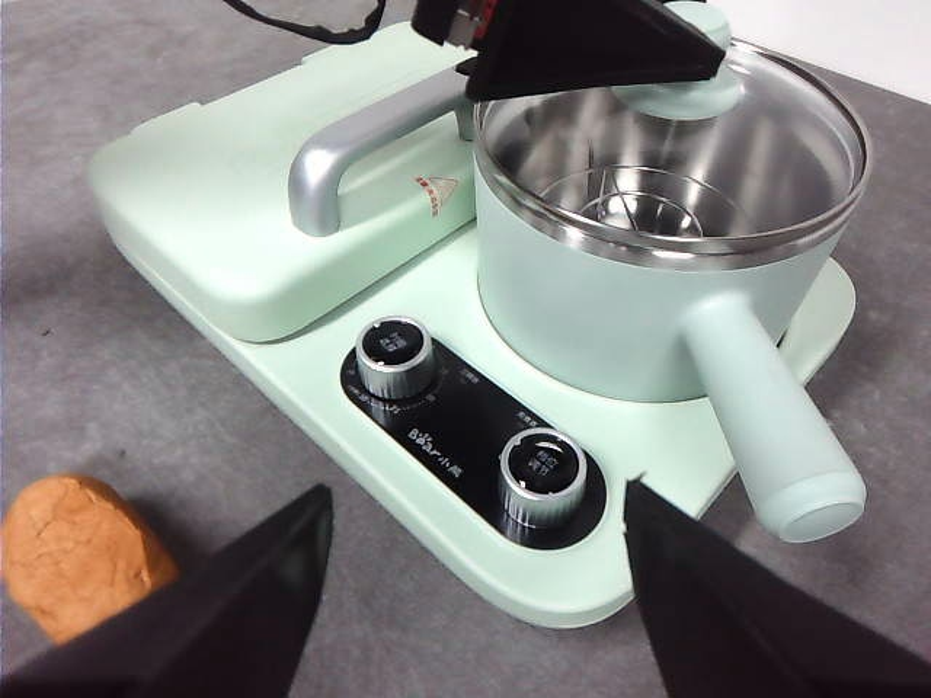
Query: From this camera angle, which side of the small steamer at [611, 306] should you avoid searching to find the potato at [72, 551]: left or right?
Result: Right
Query: If a sheet slid horizontally across the camera's lens and covered the potato at [72, 551] before the small steamer at [611, 306], which side did it come in from, right or left?
Result: Left
